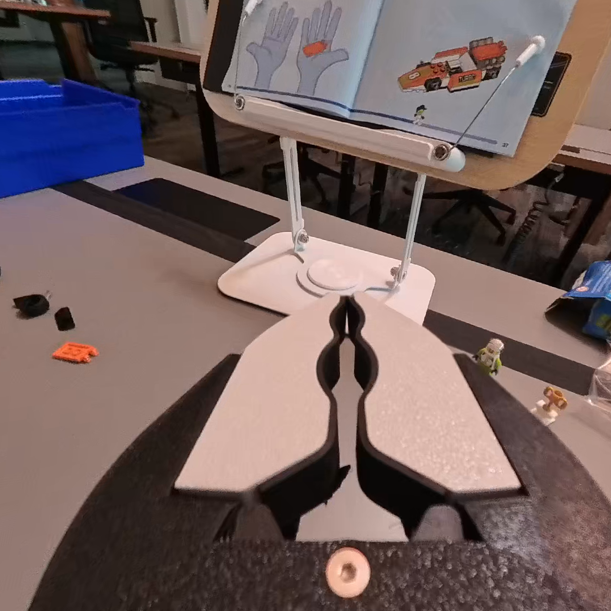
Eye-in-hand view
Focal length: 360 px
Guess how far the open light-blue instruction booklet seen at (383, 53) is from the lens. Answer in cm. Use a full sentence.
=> In this image, the depth of the open light-blue instruction booklet seen at (383, 53) is roughly 28 centimetres.
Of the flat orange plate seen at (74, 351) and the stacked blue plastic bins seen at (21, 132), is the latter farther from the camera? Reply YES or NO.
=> YES.
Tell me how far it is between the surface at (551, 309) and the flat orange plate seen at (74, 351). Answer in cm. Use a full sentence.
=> The surface at (551, 309) and the flat orange plate seen at (74, 351) sit about 49 centimetres from each other.
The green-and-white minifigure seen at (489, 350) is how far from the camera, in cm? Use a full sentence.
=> The range from the camera to the green-and-white minifigure seen at (489, 350) is 29 centimetres.
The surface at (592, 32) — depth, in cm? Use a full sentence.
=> From where the picture was taken, the surface at (592, 32) is about 22 centimetres away.
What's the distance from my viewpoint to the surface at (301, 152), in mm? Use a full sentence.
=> The surface at (301, 152) sits 2411 millimetres from the camera.
